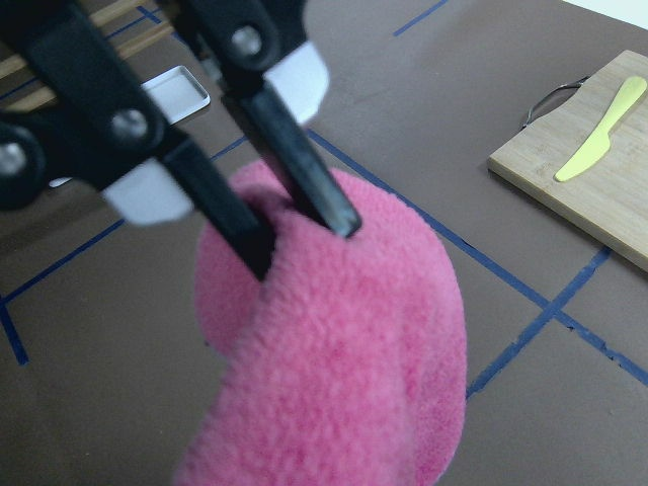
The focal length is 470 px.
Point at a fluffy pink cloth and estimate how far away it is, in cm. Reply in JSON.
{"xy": [342, 392], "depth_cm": 9.2}
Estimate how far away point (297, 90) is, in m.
0.103
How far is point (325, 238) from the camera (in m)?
0.102
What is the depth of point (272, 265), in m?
0.102
